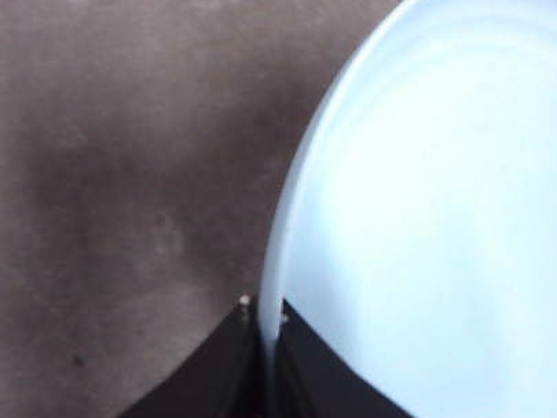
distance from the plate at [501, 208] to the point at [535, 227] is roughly 16 millimeters
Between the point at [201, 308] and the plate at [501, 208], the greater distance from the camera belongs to the point at [201, 308].
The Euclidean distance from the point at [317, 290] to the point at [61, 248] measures 180 millimeters.
